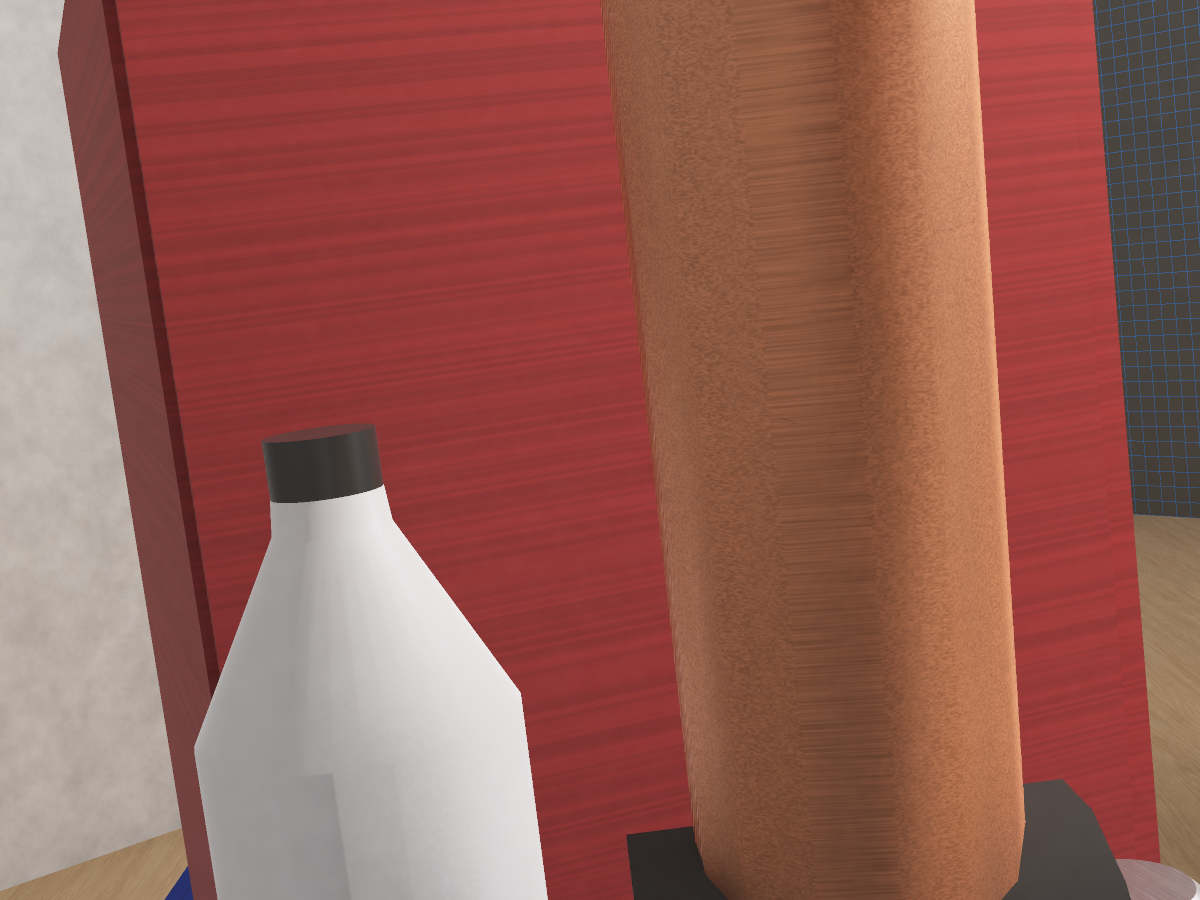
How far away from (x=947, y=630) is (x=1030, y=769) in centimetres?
28.3

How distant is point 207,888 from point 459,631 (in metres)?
0.314

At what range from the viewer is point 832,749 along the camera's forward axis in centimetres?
32.2

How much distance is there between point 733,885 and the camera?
1.132ft

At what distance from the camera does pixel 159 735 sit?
2886mm

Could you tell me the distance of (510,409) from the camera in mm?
503

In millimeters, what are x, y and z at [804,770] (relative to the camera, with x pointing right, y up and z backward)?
(41, -64, -324)

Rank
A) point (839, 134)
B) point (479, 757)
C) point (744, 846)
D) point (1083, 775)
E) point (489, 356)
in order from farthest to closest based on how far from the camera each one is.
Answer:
point (1083, 775), point (489, 356), point (479, 757), point (744, 846), point (839, 134)

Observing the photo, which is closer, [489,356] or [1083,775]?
[489,356]

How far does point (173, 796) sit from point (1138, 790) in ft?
8.351

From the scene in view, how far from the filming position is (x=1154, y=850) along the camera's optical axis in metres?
0.607

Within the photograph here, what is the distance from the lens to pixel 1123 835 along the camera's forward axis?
1.951ft

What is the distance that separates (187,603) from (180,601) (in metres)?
0.034

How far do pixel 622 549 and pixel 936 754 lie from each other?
20.6 centimetres

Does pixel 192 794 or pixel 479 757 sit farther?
pixel 192 794

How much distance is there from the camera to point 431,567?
49.9 centimetres

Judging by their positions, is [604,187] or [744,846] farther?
[604,187]

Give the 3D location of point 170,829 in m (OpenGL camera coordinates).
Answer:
(-0.768, -0.678, -2.904)

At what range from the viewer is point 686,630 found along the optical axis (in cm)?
33.9

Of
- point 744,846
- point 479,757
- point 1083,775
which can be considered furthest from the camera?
point 1083,775

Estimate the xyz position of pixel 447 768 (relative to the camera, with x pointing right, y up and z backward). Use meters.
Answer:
(-0.038, -0.079, -0.404)

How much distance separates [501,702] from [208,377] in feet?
0.435

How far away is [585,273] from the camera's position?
50.8 cm
